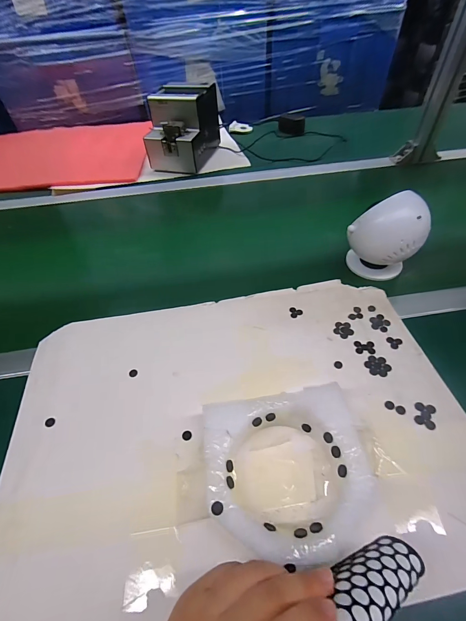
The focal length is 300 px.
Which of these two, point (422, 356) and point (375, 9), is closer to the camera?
point (422, 356)

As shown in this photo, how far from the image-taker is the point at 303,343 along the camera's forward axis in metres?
0.400

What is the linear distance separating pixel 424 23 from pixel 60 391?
1536mm

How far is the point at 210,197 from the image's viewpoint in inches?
46.65

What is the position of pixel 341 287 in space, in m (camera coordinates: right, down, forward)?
(0.164, -0.036, 0.456)

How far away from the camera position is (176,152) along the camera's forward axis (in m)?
0.705

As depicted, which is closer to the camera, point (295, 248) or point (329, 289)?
point (329, 289)

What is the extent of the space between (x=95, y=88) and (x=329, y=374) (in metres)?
1.093

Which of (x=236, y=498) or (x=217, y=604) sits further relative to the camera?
(x=236, y=498)

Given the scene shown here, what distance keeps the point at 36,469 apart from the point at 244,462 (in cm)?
21.5

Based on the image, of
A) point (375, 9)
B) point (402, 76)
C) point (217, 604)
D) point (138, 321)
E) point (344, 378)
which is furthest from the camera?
point (402, 76)

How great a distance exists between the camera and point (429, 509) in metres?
0.274

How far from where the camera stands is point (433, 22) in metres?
1.003

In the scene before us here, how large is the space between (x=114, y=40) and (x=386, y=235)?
3.172 feet

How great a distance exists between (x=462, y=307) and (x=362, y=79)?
90.2 centimetres

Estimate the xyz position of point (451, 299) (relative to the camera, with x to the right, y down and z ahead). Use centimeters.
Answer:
(39.1, -1.9, 54.0)

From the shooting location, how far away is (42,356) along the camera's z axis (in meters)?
0.398

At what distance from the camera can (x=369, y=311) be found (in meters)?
0.426

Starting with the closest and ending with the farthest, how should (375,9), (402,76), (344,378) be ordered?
(344,378) < (375,9) < (402,76)

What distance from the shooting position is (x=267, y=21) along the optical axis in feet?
2.822

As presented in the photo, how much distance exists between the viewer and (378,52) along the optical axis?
0.953 m

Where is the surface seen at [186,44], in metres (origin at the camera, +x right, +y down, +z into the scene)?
(-0.137, -0.778, 0.880)

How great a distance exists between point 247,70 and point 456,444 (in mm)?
1103
